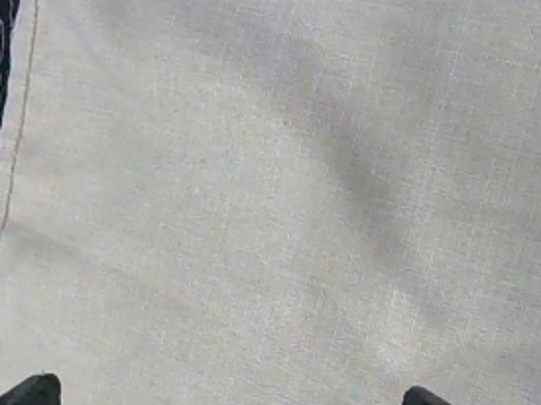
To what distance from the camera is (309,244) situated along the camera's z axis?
272mm

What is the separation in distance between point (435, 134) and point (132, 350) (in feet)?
0.478

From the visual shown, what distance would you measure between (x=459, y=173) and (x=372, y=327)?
59 mm

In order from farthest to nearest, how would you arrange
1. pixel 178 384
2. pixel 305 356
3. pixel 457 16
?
pixel 178 384 → pixel 305 356 → pixel 457 16

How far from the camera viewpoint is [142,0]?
29.5cm

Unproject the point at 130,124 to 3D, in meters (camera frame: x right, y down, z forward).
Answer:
(-0.054, -0.030, 0.301)

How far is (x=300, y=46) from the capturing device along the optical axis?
10.59 inches

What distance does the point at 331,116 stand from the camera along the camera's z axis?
266 mm

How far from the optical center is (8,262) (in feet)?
1.091

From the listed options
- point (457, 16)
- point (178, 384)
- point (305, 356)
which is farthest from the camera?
point (178, 384)

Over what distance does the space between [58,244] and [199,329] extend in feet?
0.245

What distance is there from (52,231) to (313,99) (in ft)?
0.418

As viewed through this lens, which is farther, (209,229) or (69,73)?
(69,73)

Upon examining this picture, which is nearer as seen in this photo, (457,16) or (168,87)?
(457,16)

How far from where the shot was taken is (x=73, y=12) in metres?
0.309

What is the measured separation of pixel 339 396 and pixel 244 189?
8.1 centimetres

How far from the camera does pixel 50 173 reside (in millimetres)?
319

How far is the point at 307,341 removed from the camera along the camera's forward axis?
274 millimetres

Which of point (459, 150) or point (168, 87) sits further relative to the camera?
point (168, 87)

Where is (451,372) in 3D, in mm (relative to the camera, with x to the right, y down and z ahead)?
(60, 56, 253)

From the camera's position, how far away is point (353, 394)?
26.7 centimetres

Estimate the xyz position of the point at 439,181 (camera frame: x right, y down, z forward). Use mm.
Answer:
(54, -6, 252)

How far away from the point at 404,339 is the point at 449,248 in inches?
1.35
